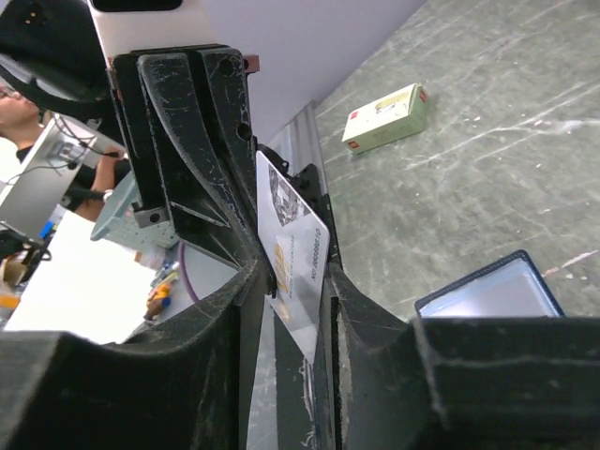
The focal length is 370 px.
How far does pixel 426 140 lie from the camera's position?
440 millimetres

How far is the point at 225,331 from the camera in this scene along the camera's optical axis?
0.254 ft

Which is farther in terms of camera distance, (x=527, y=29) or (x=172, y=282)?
(x=172, y=282)

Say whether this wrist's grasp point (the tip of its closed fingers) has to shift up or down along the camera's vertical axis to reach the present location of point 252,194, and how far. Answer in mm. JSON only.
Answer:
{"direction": "up", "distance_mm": 30}

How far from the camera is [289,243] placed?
14.3cm

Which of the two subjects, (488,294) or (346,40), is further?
(346,40)

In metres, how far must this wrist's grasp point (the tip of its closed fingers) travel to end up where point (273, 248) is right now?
0.017

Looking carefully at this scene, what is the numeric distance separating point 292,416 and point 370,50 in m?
0.597

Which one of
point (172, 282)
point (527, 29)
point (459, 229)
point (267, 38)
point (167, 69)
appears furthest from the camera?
point (172, 282)

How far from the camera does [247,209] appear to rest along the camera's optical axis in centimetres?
17.9

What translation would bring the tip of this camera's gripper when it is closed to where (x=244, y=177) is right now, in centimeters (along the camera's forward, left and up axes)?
(3.3, 2.8, 3.9)

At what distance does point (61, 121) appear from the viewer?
2.906ft

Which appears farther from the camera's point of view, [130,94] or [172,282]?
[172,282]

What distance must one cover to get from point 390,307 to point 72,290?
8.927ft

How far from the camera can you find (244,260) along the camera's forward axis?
0.183 meters

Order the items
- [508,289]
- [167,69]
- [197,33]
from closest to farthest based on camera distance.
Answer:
1. [167,69]
2. [197,33]
3. [508,289]

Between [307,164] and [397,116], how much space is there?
21.4cm

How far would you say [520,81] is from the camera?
0.376 metres

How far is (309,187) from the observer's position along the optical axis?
0.567m

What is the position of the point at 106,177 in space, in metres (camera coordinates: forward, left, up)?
(1.525, 0.836, 0.186)

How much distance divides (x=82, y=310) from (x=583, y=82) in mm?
2808

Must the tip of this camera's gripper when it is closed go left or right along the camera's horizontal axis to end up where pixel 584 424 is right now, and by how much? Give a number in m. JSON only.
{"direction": "right", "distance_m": 0.025}

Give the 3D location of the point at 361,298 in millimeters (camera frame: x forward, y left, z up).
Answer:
(100, -15, -21)

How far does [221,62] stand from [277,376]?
0.358 m

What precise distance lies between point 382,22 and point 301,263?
0.621 meters

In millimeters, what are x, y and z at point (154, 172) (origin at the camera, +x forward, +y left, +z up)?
(204, 85, 28)

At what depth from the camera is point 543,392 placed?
0.030 m
